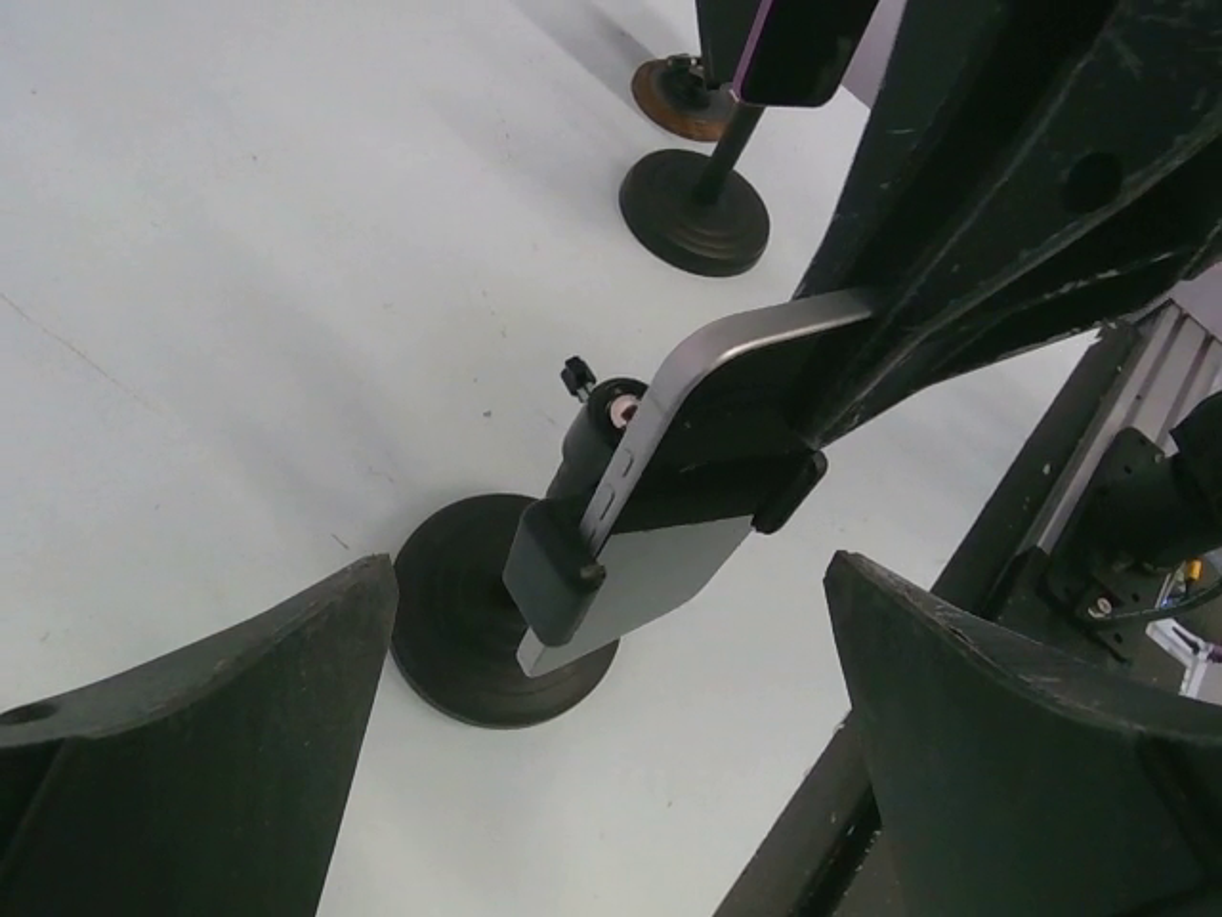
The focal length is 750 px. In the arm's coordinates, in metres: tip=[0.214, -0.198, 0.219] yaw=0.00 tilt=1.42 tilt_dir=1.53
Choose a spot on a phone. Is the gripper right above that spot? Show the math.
Phone: pixel (659, 570)
Where the gripper would land: (581, 589)
Error right in the image ≈ 0.027 m
Error up in the image ≈ 0.017 m
Image right, in the arm's axes = (cos(yaw), sin(yaw)) = (cos(0.00), sin(0.00)) = (1.000, 0.000)
Image up, in the arm's axes = (-sin(yaw), cos(yaw)) = (0.000, 1.000)
Move = error right × image right + error up × image up = 0.027 × (1.000, 0.000) + 0.017 × (0.000, 1.000) = (0.027, 0.017) m
Target = tip + move = (0.214, -0.198) + (0.027, 0.017) = (0.241, -0.181) m
Length of the move = √(0.027² + 0.017²) = 0.032 m
Lined up (within 0.02 m)? 0.032 ≥ 0.02, so no
